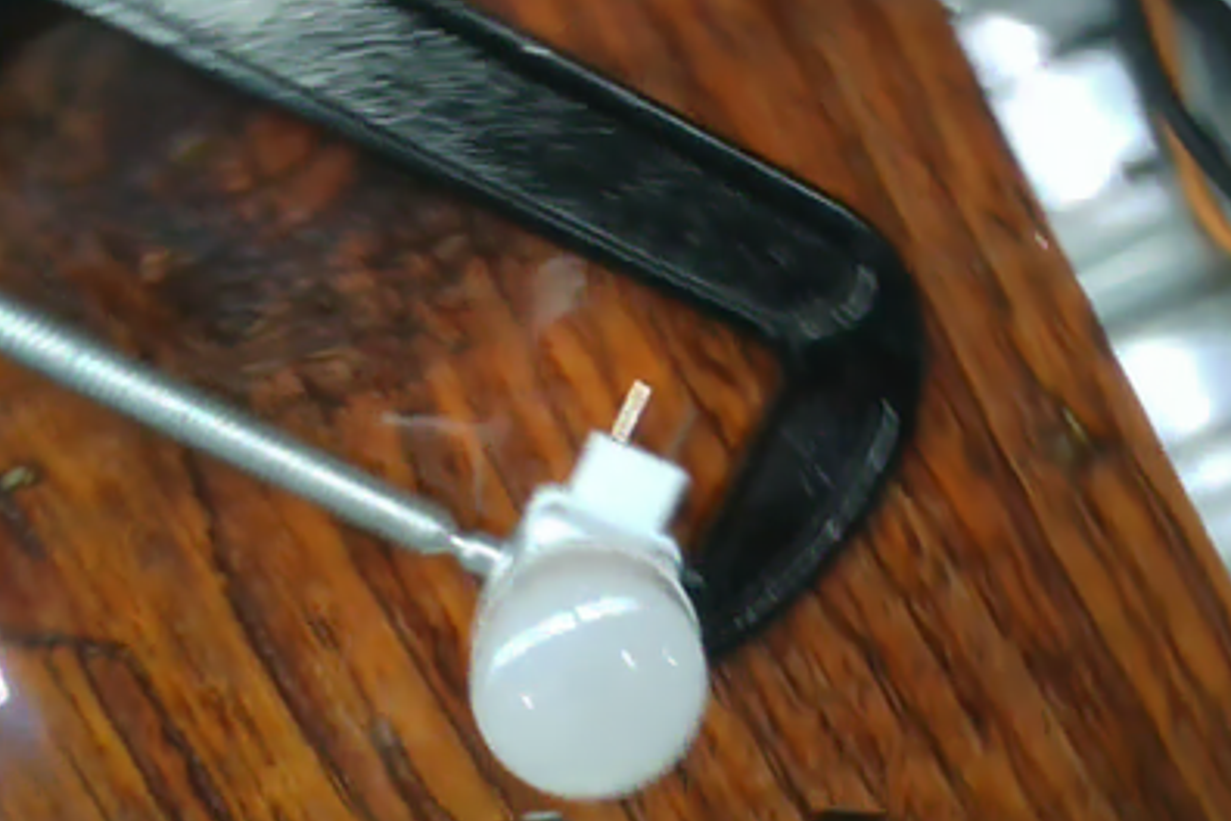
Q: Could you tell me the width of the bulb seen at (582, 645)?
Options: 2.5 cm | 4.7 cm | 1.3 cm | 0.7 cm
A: 4.7 cm
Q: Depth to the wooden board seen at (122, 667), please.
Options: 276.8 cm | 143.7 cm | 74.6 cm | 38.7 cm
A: 38.7 cm
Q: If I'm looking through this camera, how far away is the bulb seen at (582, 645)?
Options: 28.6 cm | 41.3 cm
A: 28.6 cm
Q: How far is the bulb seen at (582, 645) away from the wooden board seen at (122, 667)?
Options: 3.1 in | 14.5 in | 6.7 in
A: 6.7 in
